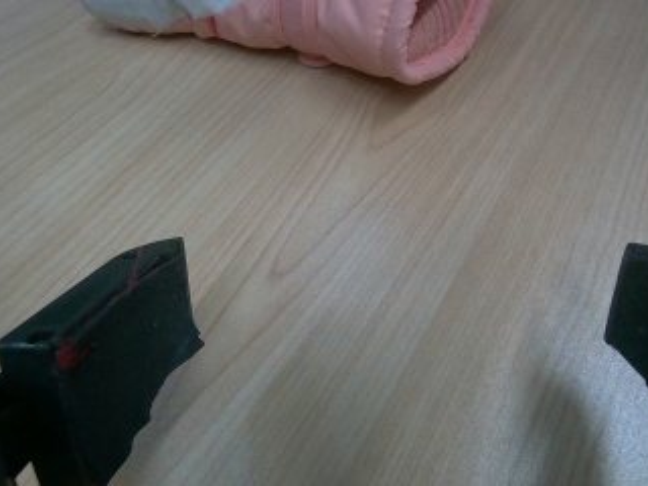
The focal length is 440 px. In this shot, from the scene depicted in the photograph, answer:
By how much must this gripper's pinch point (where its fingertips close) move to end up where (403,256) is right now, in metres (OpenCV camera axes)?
(0.005, -0.004, 0.017)

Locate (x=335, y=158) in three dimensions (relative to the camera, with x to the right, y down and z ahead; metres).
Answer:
(0.004, -0.030, 0.157)

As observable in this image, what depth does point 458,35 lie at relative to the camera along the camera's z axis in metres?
0.170

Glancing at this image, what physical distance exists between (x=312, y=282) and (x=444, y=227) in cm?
4.4

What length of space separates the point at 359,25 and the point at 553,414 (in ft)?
0.435

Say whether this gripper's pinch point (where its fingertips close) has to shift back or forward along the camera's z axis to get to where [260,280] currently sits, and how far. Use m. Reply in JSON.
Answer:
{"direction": "forward", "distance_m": 0.022}

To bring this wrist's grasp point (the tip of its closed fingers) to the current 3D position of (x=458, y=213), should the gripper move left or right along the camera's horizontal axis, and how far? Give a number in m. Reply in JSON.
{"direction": "right", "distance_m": 0.024}

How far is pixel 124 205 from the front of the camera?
0.161 m

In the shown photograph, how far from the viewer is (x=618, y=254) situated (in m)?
0.118

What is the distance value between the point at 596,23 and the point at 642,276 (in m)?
0.154

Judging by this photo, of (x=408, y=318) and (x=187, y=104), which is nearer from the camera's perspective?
(x=408, y=318)

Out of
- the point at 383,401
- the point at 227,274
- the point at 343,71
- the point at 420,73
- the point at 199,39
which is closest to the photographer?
the point at 383,401

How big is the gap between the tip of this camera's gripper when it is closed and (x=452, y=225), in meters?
0.032

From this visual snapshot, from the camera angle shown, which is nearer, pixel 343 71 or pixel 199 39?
pixel 343 71

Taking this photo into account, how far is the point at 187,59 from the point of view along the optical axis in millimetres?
208

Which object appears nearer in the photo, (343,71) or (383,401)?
(383,401)

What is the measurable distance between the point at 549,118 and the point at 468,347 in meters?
0.093

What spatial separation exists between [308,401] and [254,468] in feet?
0.064

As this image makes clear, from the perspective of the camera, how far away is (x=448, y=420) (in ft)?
0.338

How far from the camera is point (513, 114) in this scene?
15.5 cm

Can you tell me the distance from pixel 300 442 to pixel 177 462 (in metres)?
0.030

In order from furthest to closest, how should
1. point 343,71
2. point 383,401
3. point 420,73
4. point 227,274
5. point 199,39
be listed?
point 199,39, point 343,71, point 420,73, point 227,274, point 383,401

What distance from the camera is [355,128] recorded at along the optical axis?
6.46 inches

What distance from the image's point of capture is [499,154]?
146 millimetres

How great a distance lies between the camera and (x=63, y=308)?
0.064m

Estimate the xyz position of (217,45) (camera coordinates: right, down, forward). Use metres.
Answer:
(-0.050, -0.093, 0.211)

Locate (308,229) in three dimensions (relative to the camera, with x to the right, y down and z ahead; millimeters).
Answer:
(-5, -4, 141)
